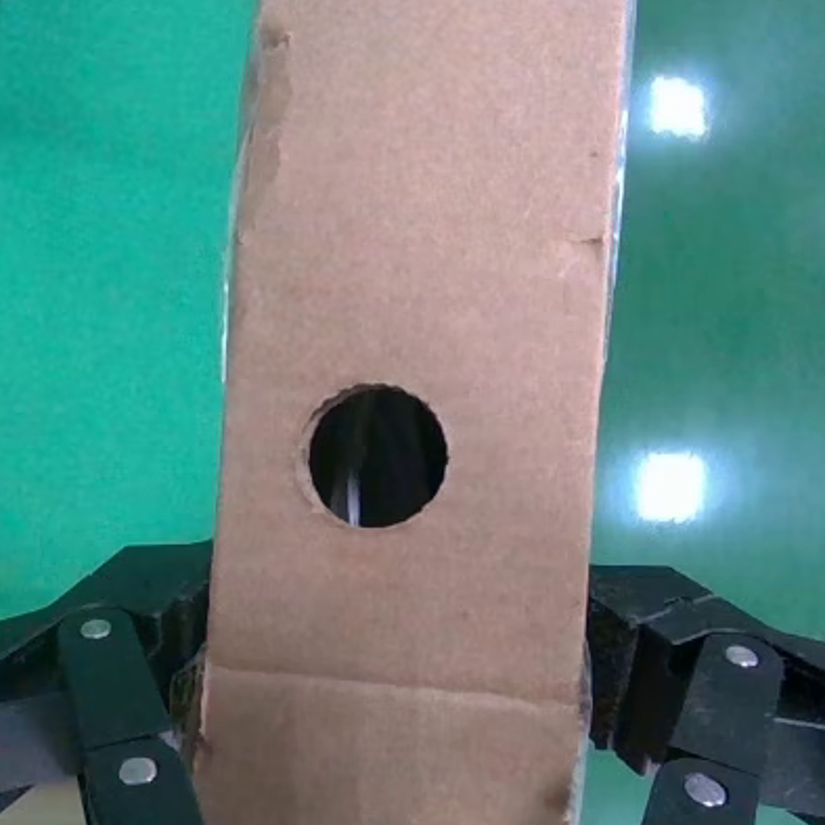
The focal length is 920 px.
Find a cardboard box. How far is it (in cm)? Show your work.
Pixel: (432, 132)
Opposite edges: (226, 424), (594, 450)
Size in pixels = sqrt((594 - 226)^2 + (450 - 424)^2) = 369 px
Actual size ≈ 4.7 cm
Depth = focal length * actual size / size in pixels = 920 * 4.7 / 369 = 11.7 cm
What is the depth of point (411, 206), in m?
0.12
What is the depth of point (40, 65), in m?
0.59
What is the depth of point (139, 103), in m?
0.61
